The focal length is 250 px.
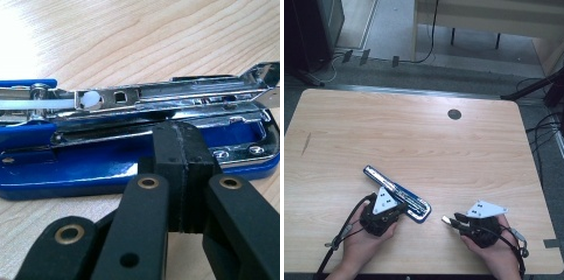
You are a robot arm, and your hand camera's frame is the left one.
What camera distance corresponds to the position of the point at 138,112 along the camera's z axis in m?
0.100

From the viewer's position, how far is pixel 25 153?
10.0 centimetres

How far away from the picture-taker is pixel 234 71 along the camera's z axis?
0.167 metres

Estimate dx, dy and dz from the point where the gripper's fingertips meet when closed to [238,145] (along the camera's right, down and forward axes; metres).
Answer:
(0.031, 0.000, 0.001)

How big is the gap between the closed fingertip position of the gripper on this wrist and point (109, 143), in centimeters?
2.7

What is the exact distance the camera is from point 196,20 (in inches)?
7.78

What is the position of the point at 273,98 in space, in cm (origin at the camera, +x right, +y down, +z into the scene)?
(5.9, -1.8, 10.9)

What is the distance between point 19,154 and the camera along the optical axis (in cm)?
10.0

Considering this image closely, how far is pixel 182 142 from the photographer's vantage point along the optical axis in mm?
83

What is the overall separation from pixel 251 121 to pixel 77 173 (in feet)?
0.266

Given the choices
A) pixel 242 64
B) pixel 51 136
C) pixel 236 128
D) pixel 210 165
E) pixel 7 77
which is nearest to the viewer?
pixel 210 165

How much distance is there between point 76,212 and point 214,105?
2.94 inches

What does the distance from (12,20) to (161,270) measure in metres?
0.195

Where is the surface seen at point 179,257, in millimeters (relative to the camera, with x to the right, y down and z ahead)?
(16, 47, 100)

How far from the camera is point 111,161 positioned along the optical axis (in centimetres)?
10.9

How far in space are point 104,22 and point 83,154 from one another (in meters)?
0.120

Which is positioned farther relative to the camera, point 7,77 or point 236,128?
point 7,77

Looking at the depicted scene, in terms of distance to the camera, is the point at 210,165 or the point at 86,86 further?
the point at 86,86

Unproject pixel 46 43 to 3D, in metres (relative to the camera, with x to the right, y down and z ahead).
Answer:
(-0.061, -0.063, 0.168)

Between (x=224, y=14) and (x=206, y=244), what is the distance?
0.643ft

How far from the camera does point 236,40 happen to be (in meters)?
0.187

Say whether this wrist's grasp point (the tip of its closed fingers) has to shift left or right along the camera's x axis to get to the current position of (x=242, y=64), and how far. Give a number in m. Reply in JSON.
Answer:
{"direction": "right", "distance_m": 0.057}

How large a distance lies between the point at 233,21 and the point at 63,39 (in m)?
0.134

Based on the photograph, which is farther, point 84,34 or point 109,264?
point 84,34

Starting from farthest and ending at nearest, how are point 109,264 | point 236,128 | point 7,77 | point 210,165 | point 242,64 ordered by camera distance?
1. point 242,64
2. point 7,77
3. point 236,128
4. point 210,165
5. point 109,264

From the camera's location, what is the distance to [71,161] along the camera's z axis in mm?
108

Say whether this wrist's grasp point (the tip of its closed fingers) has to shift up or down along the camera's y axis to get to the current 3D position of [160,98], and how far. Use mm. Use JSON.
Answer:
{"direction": "up", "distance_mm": 19}
